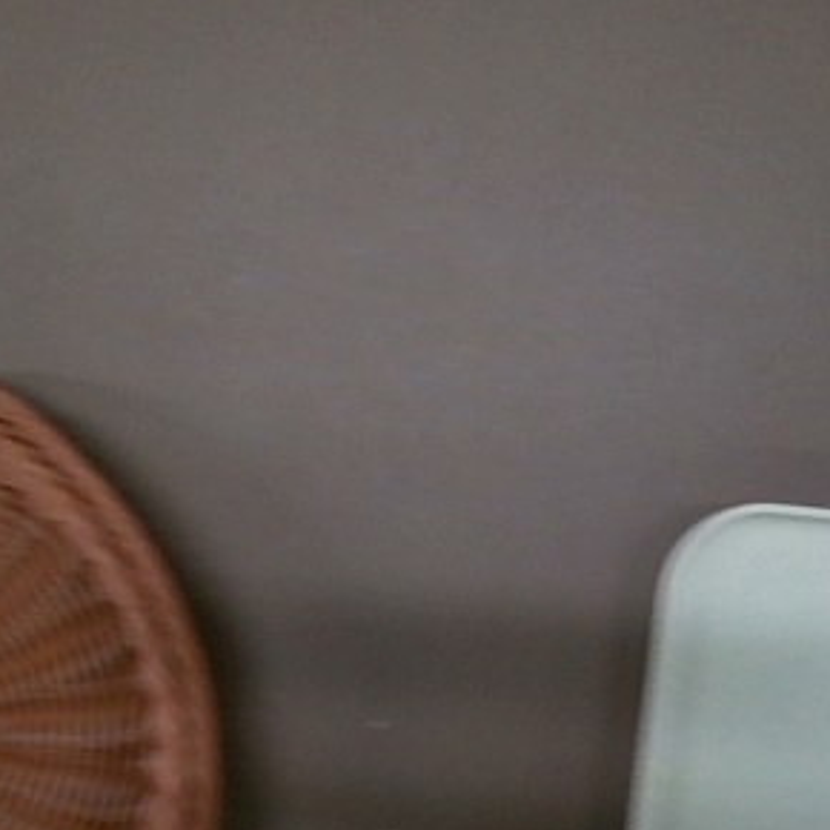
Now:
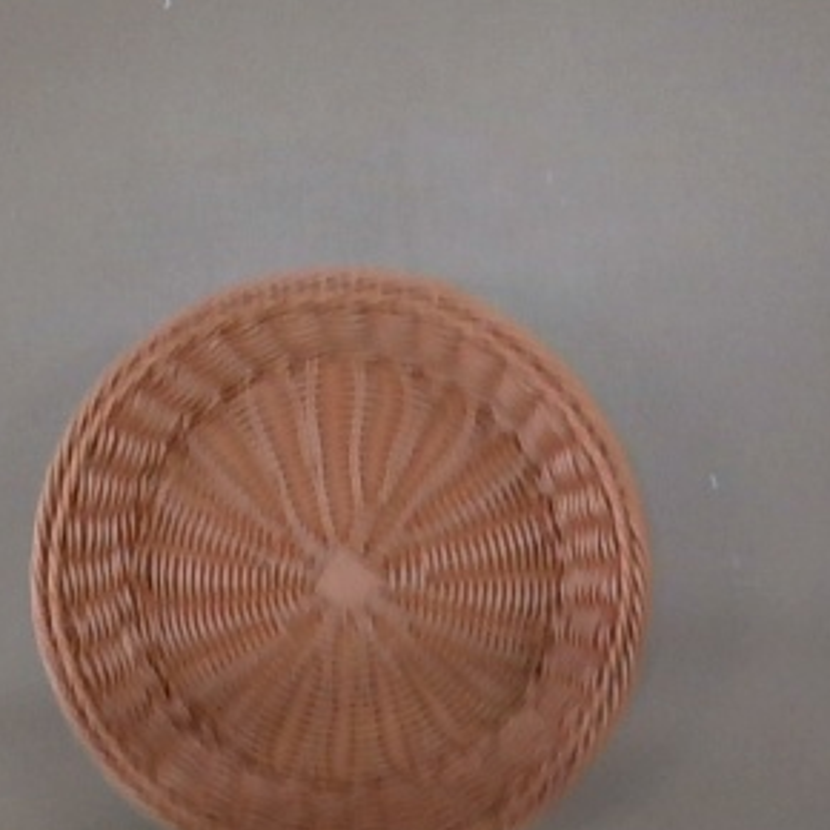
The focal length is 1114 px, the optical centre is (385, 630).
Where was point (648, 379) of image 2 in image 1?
[316, 571]
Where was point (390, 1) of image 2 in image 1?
[82, 7]
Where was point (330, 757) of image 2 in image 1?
out of view
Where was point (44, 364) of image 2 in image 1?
out of view
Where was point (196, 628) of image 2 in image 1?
out of view
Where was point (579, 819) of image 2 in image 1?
out of view
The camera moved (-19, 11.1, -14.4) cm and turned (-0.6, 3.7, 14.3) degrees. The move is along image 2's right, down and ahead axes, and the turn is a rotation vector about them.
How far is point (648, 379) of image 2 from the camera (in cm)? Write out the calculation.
Same point in image 1: (316, 571)
Lens distortion: small
Without the rotation = (316, 571) rotated by (0.6, -3.7, -14.3) degrees = (230, 587)
Disparity in x = 230 - 648 = -418 px
Pixels from centre = 230 - 385 = -155 px
Depth = (focal length * move right - pixels from centre * move ahead) / disparity = (1114 * (-19) - (-155) * (-14.4)) / (-418) = (-21166 - 2232) / (-418) = -23398 / (-418) = 56.0 cm
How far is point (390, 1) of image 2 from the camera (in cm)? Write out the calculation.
Same point in image 1: (82, 7)
Lens distortion: small
Without the rotation = (82, 7) rotated by (0.6, -3.7, -14.3) degrees = (-150, 83)
Disparity in x = -150 - 390 = -540 px
Pixels from centre = -150 - 385 = -535 px
Depth = (focal length * move right - pixels from centre * move ahead) / disparity = (1114 * (-19) - (-535) * (-14.4)) / (-540) = (-21166 - 7704) / (-540) = -28870 / (-540) = 53.5 cm
